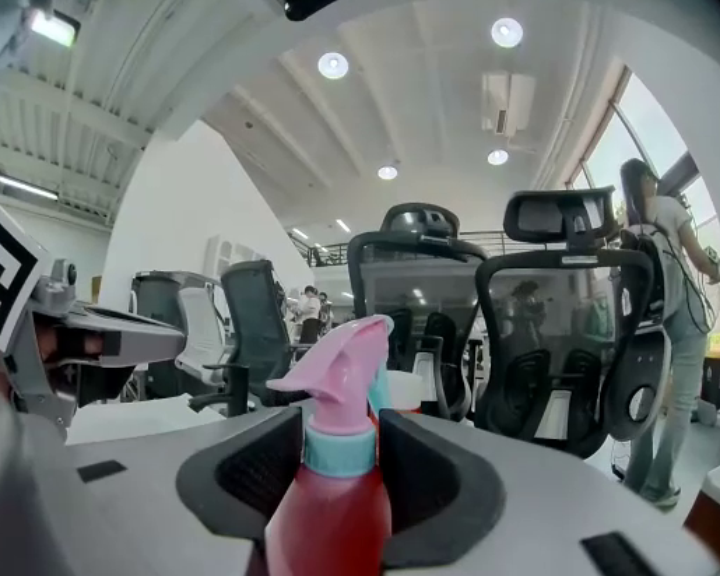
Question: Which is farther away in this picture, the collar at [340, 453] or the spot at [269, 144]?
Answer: the spot at [269, 144]

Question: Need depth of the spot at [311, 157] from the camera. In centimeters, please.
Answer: approximately 544.6 centimeters

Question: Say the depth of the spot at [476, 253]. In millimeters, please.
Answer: approximately 682 millimeters

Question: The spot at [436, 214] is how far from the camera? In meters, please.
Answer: approximately 0.646 meters

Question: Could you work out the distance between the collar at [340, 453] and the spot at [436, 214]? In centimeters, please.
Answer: approximately 69.8 centimeters

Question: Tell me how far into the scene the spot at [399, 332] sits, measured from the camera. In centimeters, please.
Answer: approximately 70.4 centimeters

